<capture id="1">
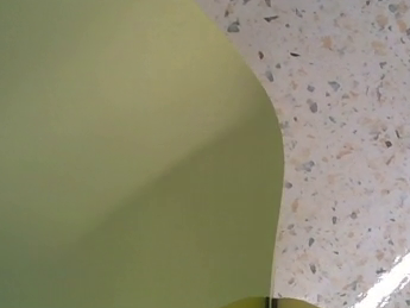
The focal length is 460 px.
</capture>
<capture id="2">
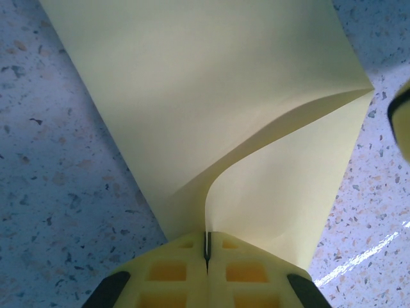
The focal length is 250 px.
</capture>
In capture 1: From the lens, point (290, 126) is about 6 inches away.
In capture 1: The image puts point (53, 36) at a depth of 5 inches.
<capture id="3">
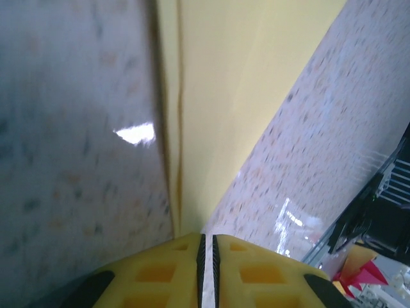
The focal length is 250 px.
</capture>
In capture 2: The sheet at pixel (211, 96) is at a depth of 4 inches.
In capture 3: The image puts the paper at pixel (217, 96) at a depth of 3 inches.
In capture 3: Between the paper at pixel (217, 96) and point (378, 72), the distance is 7 inches.
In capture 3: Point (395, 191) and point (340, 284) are 14 inches apart.
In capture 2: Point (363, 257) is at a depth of 5 inches.
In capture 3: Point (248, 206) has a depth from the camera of 5 inches.
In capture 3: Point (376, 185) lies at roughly 17 inches from the camera.
